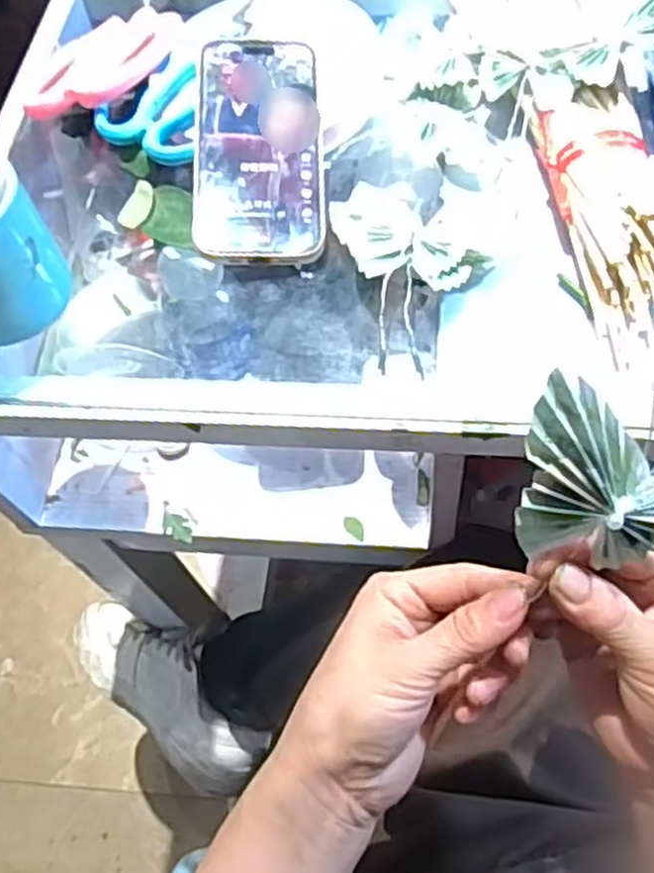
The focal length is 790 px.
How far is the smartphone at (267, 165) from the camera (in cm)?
46.1
